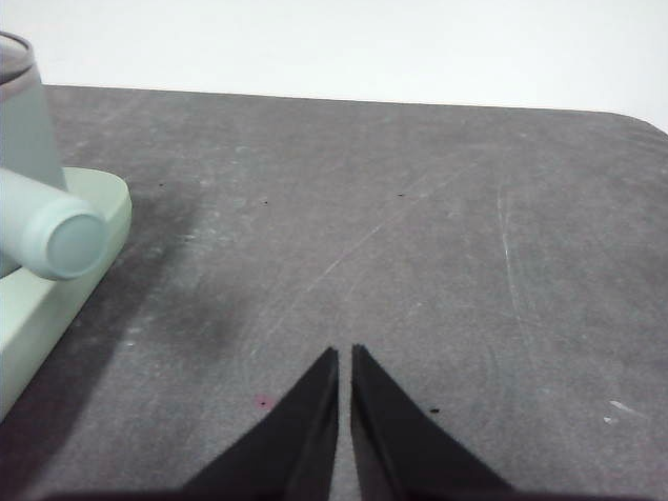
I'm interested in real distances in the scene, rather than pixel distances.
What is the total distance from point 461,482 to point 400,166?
46.0 cm

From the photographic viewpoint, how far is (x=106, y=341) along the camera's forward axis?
282mm

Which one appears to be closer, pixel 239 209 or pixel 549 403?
pixel 549 403

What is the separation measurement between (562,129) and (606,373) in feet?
1.46

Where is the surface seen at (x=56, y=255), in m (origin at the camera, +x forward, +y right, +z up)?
(0.169, -0.097, -0.002)

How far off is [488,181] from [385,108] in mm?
240

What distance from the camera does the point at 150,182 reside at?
449 millimetres

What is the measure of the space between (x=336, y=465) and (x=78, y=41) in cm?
67.6

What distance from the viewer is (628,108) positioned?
0.69m

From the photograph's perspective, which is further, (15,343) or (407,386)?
(407,386)

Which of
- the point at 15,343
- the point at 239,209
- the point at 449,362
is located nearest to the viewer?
the point at 15,343

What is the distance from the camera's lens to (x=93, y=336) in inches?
11.19

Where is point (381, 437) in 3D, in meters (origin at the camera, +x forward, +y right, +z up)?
(0.079, 0.008, -0.031)

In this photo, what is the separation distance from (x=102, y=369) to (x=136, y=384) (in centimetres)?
2.3

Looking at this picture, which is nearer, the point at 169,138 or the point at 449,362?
the point at 449,362

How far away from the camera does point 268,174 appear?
477 millimetres

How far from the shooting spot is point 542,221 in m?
0.42

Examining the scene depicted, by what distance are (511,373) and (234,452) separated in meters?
0.23

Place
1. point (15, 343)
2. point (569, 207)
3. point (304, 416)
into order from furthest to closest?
point (569, 207), point (15, 343), point (304, 416)

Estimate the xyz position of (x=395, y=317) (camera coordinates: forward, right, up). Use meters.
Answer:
(0.310, 0.040, -0.044)

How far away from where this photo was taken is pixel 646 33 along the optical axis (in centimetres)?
63.3

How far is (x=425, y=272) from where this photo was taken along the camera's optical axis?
35.2cm

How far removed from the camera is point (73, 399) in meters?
0.25
